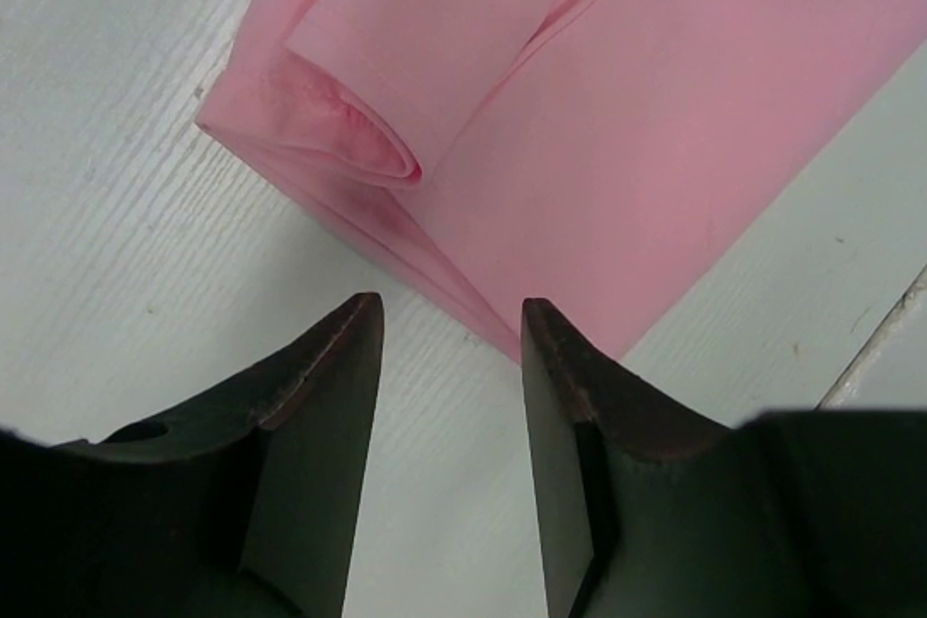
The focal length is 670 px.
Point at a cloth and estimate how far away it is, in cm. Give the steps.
Location: (545, 46)
Endpoints: (215, 86), (880, 86)
Span in the image = 880 − 215 = 665 px
Physical span ≈ 24.2 cm
Distance from the camera = focal length × physical span ÷ span in the image = 670 × 24.2 ÷ 665 = 24.4 cm
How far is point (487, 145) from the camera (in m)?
0.231
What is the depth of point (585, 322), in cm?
25.1
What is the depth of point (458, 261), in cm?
23.7
